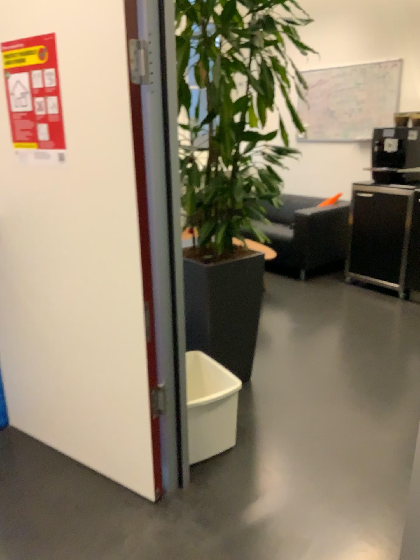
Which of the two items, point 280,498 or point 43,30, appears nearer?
point 43,30

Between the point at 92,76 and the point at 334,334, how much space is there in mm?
2437

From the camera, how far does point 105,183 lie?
1.50 meters

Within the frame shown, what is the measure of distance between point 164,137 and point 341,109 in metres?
3.56

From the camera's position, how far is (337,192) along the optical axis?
15.7 feet

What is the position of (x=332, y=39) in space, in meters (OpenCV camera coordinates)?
(1.17, -2.23, 4.48)

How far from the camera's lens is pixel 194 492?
1.86 metres

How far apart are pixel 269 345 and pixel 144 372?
1607 mm

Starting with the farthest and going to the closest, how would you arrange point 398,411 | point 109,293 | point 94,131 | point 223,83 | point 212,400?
point 398,411 > point 223,83 > point 212,400 > point 109,293 > point 94,131

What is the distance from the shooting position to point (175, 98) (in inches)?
81.2

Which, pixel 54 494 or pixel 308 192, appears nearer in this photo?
pixel 54 494

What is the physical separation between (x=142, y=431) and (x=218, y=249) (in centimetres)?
100

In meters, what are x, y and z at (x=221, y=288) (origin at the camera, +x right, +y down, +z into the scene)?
(0.06, 0.07, 2.34)

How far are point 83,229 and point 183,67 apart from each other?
3.23 feet

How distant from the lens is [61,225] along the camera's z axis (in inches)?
65.9

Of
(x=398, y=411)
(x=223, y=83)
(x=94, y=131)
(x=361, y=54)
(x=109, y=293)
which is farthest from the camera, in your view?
(x=361, y=54)

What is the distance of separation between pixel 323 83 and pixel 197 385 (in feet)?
11.9

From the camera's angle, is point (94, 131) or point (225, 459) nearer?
point (94, 131)

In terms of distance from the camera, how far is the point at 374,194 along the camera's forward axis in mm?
3857

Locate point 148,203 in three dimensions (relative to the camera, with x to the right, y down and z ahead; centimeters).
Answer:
(-19, -23, 152)

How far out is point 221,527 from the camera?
1.69 metres

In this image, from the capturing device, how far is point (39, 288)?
185 centimetres

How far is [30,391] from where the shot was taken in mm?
2080
